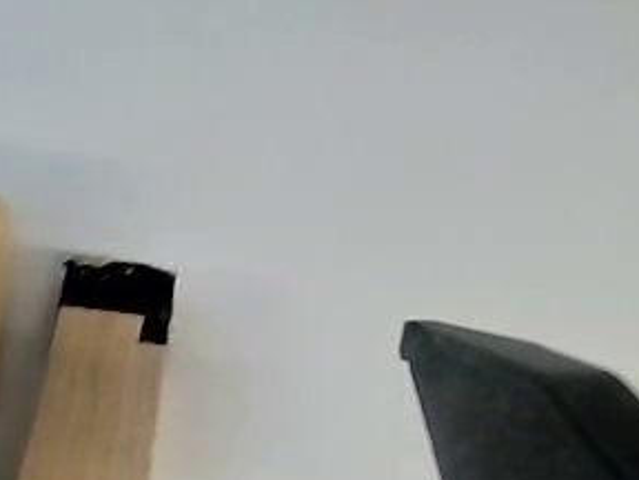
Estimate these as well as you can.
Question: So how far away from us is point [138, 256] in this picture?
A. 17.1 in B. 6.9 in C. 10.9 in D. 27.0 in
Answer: B

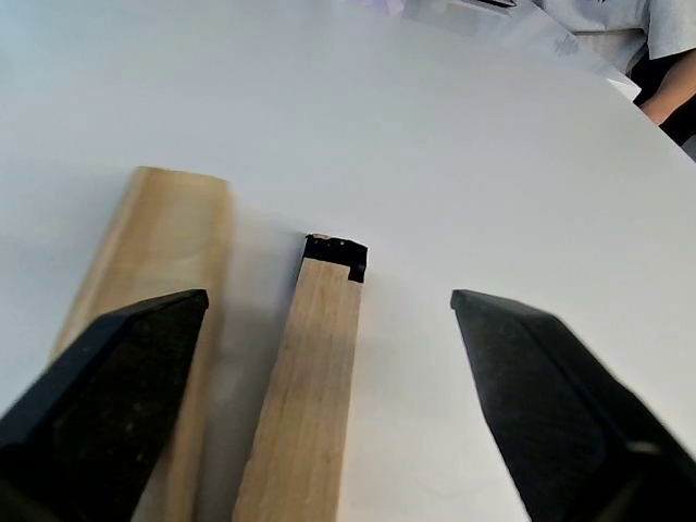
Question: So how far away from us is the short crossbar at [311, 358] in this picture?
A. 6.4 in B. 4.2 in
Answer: B

